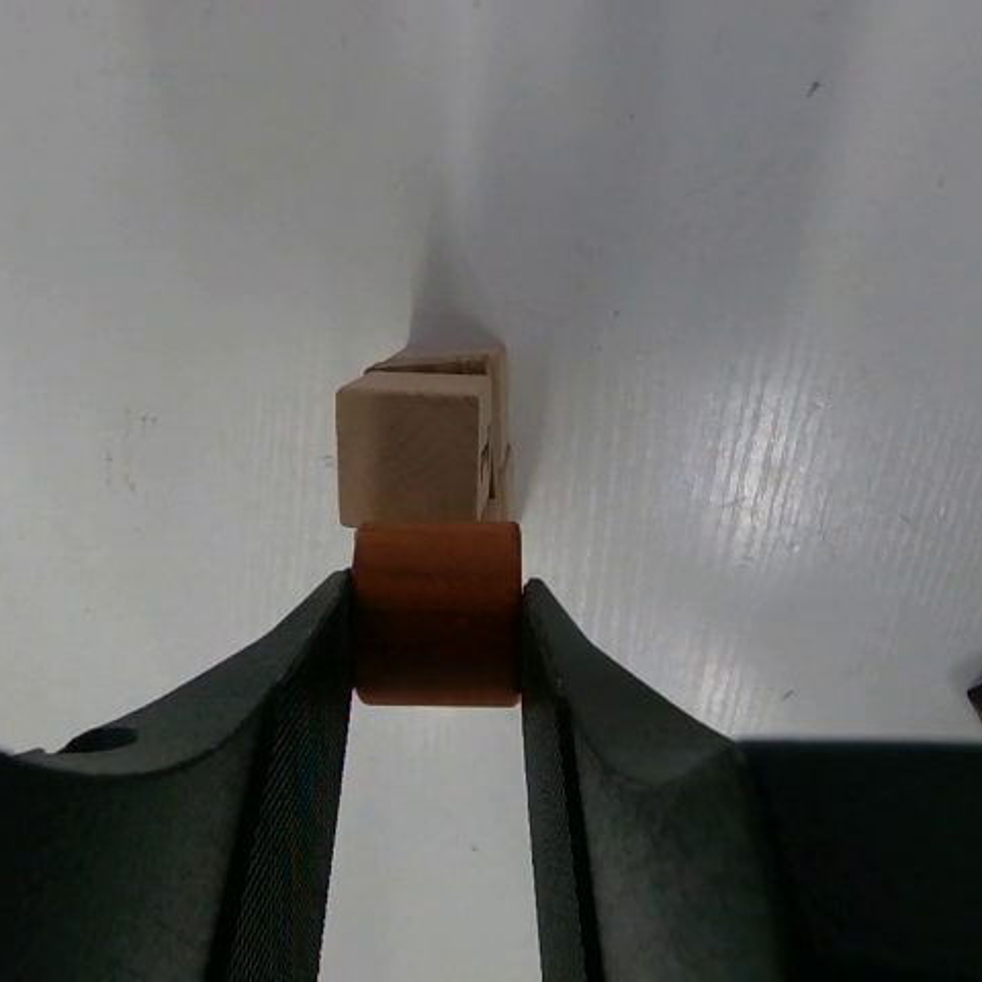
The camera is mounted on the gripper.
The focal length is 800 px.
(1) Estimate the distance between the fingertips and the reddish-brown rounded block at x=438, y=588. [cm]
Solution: Roughly 0.8 centimeters
